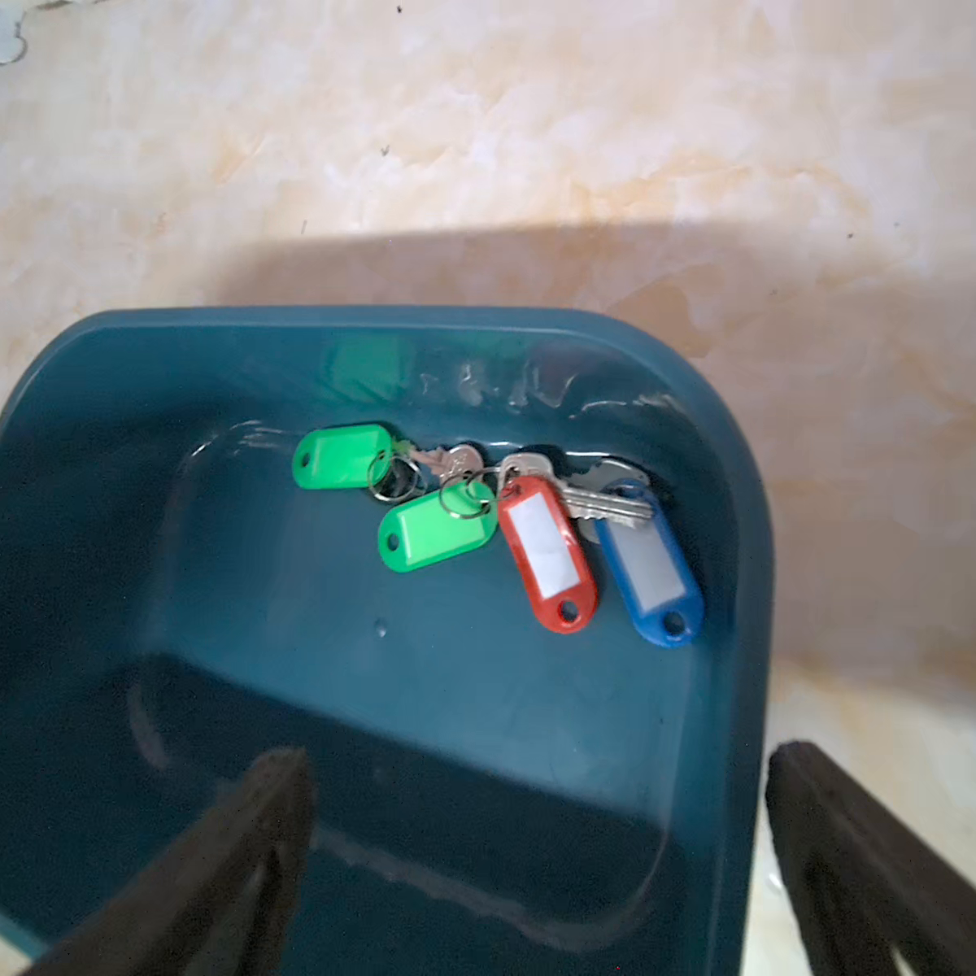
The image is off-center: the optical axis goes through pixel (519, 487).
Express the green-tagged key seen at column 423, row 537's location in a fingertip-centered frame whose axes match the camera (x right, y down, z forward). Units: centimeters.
(-3.8, -3.3, 8.8)
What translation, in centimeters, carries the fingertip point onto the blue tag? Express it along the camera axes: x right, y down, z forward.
(3.2, -3.0, 6.3)
